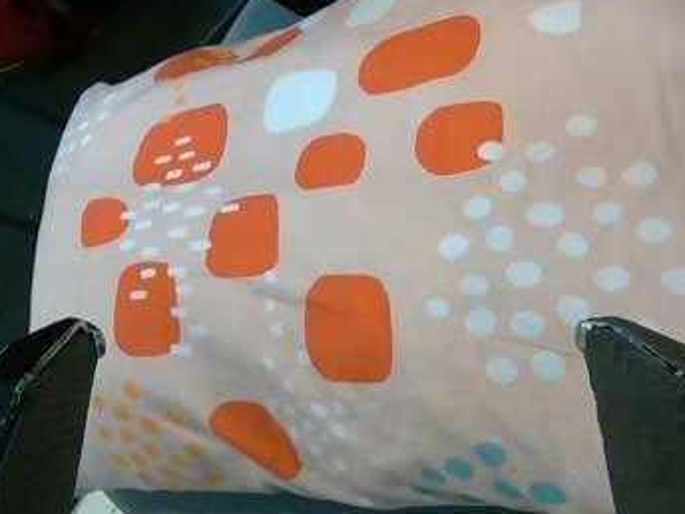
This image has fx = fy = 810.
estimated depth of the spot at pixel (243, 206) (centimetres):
54.3
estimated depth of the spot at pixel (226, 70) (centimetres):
63.9
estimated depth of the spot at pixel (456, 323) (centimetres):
43.9
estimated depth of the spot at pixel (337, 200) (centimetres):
49.8
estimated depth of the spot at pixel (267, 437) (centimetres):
53.6
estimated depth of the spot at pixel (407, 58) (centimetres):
51.8
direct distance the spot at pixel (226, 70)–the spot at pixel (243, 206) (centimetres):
14.9
